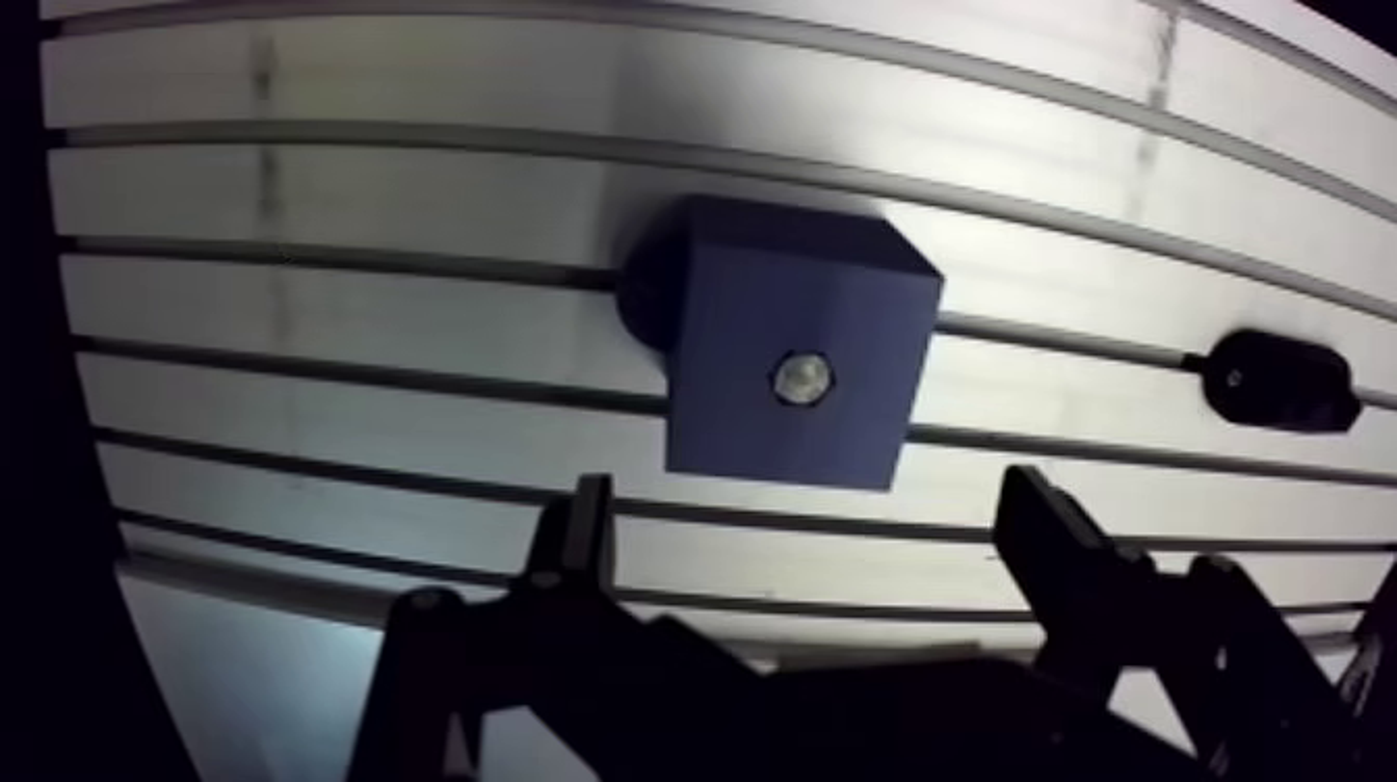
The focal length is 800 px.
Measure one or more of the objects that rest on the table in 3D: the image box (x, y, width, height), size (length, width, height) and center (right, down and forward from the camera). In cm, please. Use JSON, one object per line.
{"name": "blue box", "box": [665, 198, 277, 291], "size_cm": [7.7, 7.5, 7.1], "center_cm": [2.8, -2.2, 26.7]}

